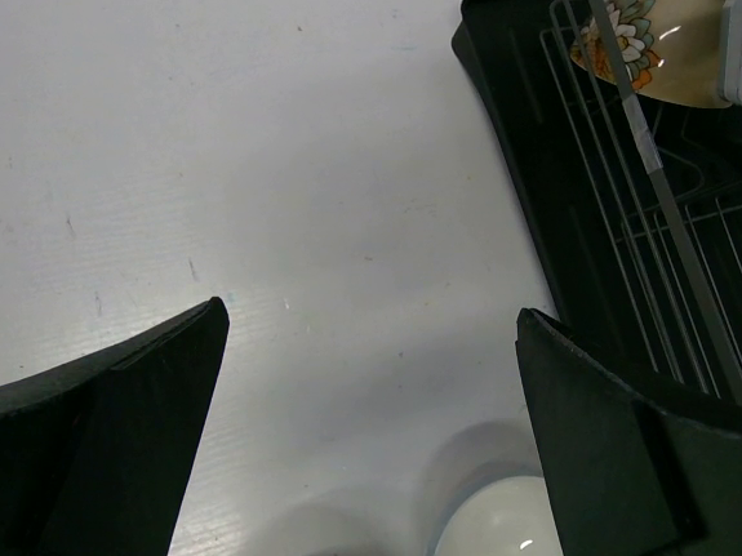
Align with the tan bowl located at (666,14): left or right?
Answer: right
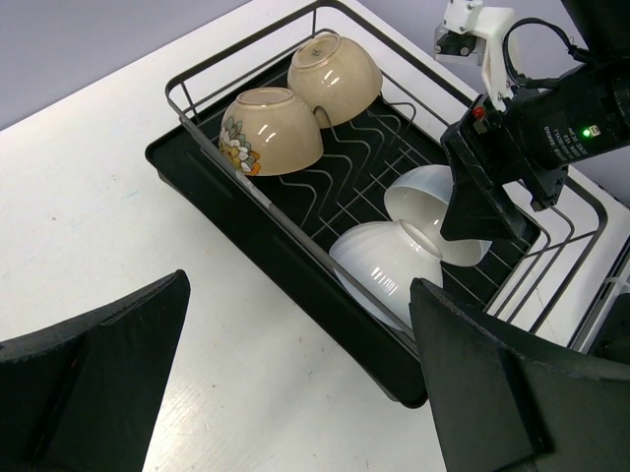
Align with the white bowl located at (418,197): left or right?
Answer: right
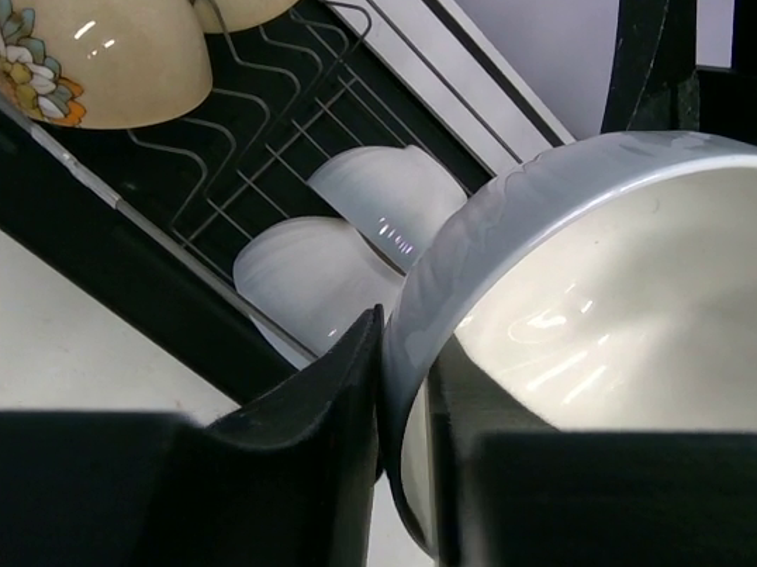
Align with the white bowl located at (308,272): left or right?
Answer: left
